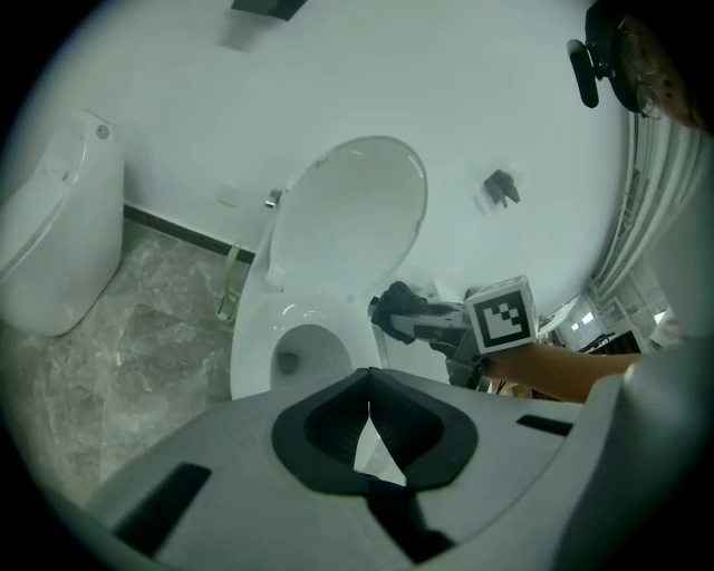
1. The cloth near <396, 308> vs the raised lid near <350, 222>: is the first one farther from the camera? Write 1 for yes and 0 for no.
0
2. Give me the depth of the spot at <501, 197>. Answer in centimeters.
About 62.2 cm from the camera.
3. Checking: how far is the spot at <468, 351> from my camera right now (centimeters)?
Its depth is about 17.1 cm.
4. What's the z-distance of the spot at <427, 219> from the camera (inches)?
The spot at <427, 219> sits about 29.7 in away.
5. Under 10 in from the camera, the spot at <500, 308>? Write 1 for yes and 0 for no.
1
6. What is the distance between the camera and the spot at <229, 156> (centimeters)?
It's about 42.7 cm away.
